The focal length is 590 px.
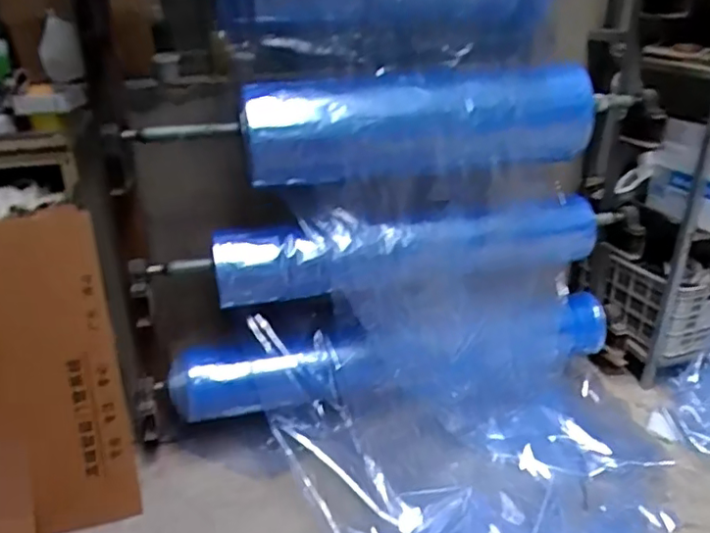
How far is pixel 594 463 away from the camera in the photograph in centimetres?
186.6

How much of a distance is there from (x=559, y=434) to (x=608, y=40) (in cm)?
153.7

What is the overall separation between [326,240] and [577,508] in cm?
106.7

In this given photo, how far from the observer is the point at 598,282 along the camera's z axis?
7.979 ft

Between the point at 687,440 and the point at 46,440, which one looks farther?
the point at 687,440

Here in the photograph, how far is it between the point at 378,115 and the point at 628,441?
143.5 centimetres

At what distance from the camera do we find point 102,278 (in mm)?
1629

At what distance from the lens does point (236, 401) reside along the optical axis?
1.89 meters

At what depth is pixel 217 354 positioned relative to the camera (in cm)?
192.0

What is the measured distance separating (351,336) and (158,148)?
76.7cm

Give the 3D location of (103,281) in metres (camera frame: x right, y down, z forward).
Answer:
(-0.691, 0.042, 1.628)

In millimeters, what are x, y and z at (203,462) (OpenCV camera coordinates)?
(-476, 617, 1860)

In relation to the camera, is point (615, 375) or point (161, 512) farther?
point (615, 375)

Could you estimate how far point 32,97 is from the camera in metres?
1.52

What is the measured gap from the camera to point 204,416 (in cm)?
189.6

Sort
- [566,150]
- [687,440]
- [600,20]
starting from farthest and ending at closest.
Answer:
1. [600,20]
2. [687,440]
3. [566,150]

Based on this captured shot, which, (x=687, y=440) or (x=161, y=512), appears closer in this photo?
(x=161, y=512)

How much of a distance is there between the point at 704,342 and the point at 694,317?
0.10 metres

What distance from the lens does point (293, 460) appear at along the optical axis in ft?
5.57

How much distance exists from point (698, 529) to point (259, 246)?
1.49 m

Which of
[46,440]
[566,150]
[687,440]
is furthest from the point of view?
[687,440]

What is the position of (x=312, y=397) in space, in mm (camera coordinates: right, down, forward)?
(-134, 410, 1856)

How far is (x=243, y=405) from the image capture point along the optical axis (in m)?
1.90
